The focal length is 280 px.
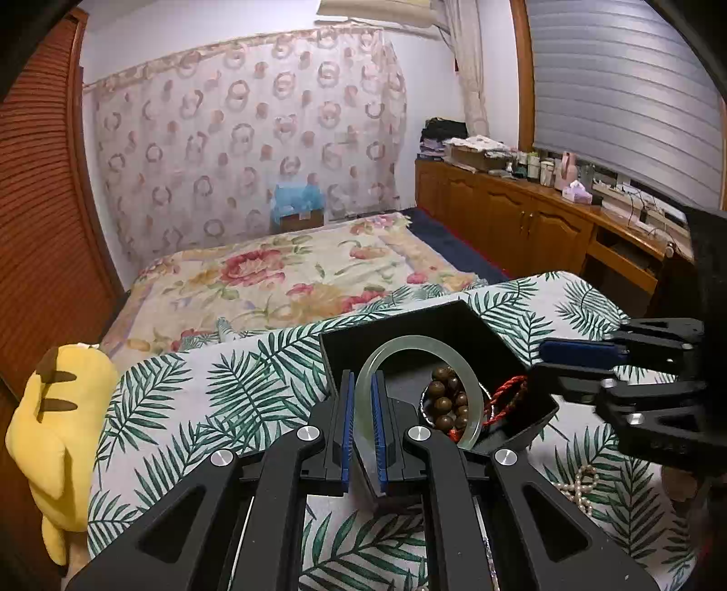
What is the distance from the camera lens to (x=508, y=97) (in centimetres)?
135.7

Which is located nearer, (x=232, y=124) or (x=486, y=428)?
(x=486, y=428)

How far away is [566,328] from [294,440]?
33.6 cm

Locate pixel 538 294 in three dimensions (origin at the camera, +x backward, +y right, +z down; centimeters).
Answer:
(-33.1, 24.2, -2.1)

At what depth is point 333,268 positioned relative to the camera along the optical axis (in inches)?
40.01

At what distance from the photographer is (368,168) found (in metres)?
1.92

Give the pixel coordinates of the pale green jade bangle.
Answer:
[400, 345]

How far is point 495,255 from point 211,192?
192.1 centimetres

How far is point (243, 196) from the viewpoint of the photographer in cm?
173.0

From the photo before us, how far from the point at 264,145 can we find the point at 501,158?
1.57 meters

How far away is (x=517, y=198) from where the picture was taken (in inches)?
50.22

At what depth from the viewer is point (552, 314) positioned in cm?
29.8

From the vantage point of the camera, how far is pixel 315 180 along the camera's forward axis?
186.8 centimetres

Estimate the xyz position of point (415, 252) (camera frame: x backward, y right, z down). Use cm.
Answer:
(-108.8, 20.7, -22.5)

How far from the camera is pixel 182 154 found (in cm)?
137.6

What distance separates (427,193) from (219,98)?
1720 millimetres

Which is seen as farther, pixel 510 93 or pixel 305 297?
pixel 510 93

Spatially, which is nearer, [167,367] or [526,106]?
[167,367]
